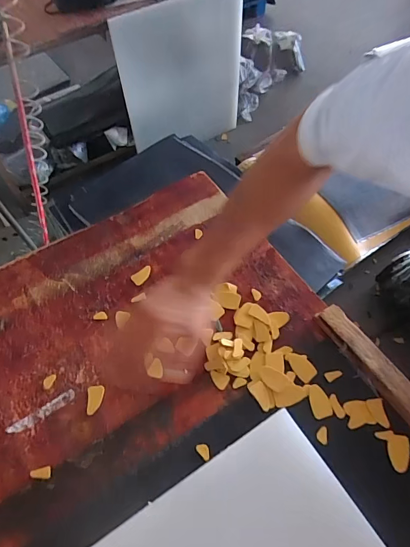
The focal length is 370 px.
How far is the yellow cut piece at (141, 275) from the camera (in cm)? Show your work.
Edge pixels: (131, 281), (151, 268)
Actual size ~ 3.8 cm
Apparent size = sqrt((151 - 131)**2 + (281 - 268)**2) = 24 px
Depth = focal length * actual size / apparent size = 370 * 3.8 / 24 = 58.6 cm
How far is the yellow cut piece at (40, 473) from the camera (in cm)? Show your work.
Edge pixels: (29, 475), (51, 471)
Actual size ~ 2.7 cm
Apparent size = sqrt((51 - 29)**2 + (475 - 471)**2) = 22 px
Depth = focal length * actual size / apparent size = 370 * 2.7 / 22 = 45.4 cm
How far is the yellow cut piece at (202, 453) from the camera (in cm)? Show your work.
Edge pixels: (198, 444), (209, 460)
Actual size ~ 2.4 cm
Apparent size = sqrt((209 - 198)**2 + (460 - 444)**2) = 19 px
Depth = focal length * actual size / apparent size = 370 * 2.4 / 19 = 46.7 cm
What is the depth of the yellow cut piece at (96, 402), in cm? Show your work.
Edge pixels: (94, 385), (92, 415)
Actual size ~ 4.0 cm
Apparent size = sqrt((94 - 92)**2 + (415 - 385)**2) = 30 px
Depth = focal length * actual size / apparent size = 370 * 4.0 / 30 = 49.3 cm
